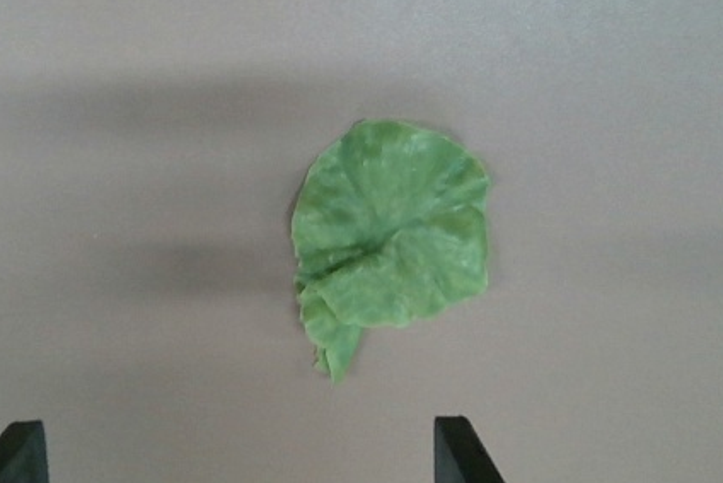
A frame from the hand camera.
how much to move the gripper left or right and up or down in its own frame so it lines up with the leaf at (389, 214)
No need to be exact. right 67mm / up 24mm
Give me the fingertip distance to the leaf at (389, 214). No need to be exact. roughly 199mm
